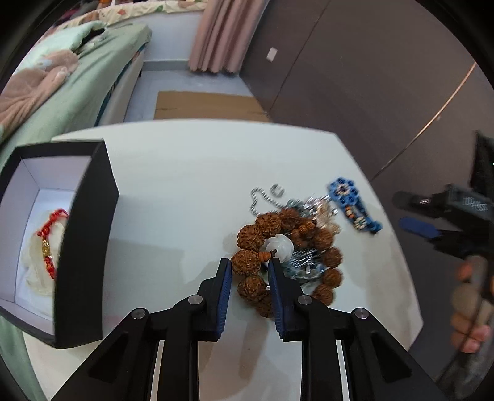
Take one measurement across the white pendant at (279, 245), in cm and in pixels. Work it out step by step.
Actual size ≈ 2.1 cm
Edge pixels: (268, 238), (292, 255)
Size in pixels = √((292 - 268)² + (255 - 238)²) = 29 px
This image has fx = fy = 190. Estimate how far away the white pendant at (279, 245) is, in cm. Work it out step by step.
Depth = focal length × actual size / size in pixels = 190 × 2.1 / 29 = 13.8 cm
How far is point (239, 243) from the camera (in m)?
0.13
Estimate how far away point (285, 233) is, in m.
0.14
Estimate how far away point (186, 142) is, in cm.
17.5
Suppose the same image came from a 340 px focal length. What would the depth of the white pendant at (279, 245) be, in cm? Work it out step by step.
Depth = focal length × actual size / size in pixels = 340 × 2.1 / 29 = 24.6 cm
